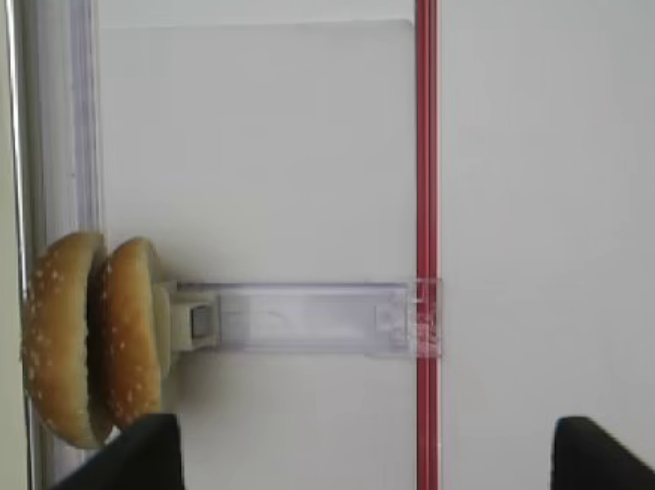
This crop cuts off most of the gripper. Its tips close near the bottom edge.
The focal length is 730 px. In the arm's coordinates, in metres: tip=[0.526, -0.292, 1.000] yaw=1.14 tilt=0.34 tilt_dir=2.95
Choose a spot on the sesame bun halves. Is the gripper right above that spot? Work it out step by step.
Sesame bun halves: at (131, 327)
Where the gripper would land: (404, 317)
Gap right in the image ~ -0.101 m
Gap up in the image ~ 0.004 m
Image right, in the arm's axes = (cos(yaw), sin(yaw)) = (cos(1.14), sin(1.14)) = (0.418, 0.909)
Image up, in the arm's axes = (-sin(yaw), cos(yaw)) = (-0.909, 0.418)
Move = gap right * image right + gap up * image up = -0.101 * (0.418, 0.909) + 0.004 * (-0.909, 0.418) = (-0.046, -0.090) m
Target = tip + move = (0.526, -0.292) + (-0.046, -0.090) = (0.480, -0.382) m
Length of the move = sqrt((-0.046)**2 + (-0.090)**2) = 0.101 m
Lined up (within 0.02 m)? 0.101 >= 0.02, so no
